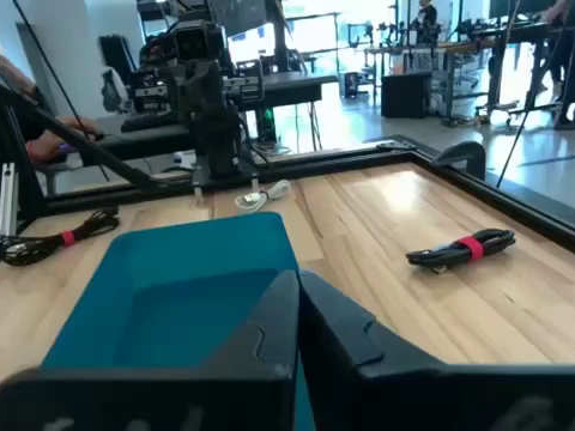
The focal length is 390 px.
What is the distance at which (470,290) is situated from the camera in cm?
38.8

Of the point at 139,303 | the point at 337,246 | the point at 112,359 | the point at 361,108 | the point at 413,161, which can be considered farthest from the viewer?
the point at 361,108

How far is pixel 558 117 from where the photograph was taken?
3916mm

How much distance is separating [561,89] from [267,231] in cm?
451.0

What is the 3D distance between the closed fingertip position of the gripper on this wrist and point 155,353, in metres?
0.278

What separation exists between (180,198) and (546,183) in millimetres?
2904

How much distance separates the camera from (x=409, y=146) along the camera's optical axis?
2.655 feet

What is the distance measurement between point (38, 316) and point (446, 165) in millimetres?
640

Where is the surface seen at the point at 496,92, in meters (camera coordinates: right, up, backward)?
(2.223, 1.312, -4.296)

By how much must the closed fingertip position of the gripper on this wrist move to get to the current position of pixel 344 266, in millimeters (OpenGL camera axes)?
(60, -39, -339)

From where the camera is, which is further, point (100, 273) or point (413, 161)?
point (413, 161)

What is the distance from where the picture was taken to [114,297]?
37.4cm

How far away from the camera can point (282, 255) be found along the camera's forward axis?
42.7 centimetres

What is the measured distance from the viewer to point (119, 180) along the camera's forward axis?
0.811m

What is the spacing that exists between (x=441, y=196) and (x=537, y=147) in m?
3.576

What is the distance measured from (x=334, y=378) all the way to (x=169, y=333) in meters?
0.324

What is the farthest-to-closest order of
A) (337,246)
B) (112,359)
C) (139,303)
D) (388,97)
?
1. (388,97)
2. (337,246)
3. (139,303)
4. (112,359)

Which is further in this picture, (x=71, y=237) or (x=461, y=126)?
(x=461, y=126)

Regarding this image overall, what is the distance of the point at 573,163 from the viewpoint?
123.14 inches

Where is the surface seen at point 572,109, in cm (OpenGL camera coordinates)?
(278.3, 104.0, -398.8)

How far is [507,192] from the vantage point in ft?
1.846

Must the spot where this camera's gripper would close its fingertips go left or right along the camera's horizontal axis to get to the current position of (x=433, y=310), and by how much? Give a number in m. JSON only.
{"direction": "right", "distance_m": 0.130}

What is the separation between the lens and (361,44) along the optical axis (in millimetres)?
4787

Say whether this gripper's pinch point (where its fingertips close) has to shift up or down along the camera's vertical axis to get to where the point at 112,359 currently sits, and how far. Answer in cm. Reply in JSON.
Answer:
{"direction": "down", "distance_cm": 10.9}

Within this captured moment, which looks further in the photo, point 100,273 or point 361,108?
point 361,108

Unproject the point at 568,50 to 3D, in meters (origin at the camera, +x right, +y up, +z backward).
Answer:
(2.595, 1.527, -3.770)

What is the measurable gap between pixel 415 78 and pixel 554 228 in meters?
4.792
